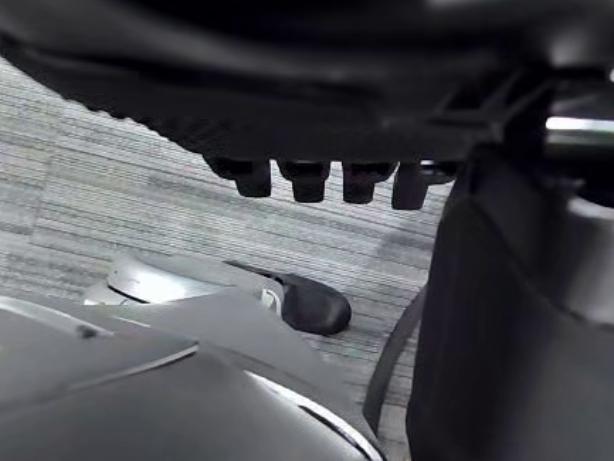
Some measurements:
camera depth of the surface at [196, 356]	87 mm
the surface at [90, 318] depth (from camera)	109 mm
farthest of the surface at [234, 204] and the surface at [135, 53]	The surface at [234, 204]
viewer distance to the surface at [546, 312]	49 mm
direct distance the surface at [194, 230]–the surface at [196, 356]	548 mm
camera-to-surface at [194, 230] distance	617 mm
